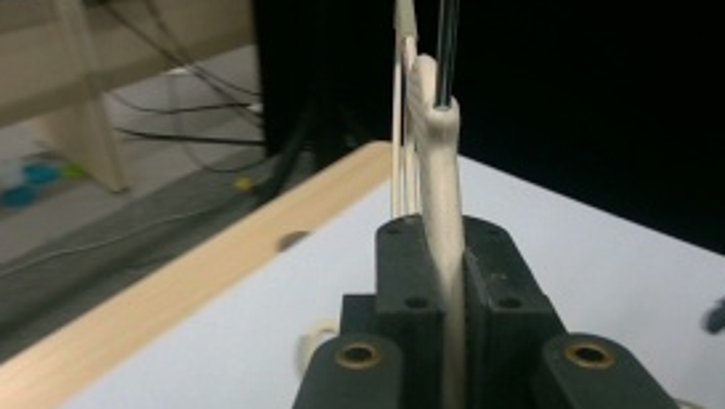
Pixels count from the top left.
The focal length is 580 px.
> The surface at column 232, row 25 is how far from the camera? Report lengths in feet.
5.7 feet.
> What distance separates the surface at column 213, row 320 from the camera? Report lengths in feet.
1.7 feet.
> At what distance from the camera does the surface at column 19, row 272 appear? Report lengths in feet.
4.8 feet.
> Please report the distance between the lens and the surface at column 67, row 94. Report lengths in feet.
4.9 feet.
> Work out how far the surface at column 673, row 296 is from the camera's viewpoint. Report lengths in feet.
1.8 feet.
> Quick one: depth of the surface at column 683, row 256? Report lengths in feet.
1.9 feet.
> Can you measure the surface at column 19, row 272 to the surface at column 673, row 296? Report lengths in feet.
4.8 feet.
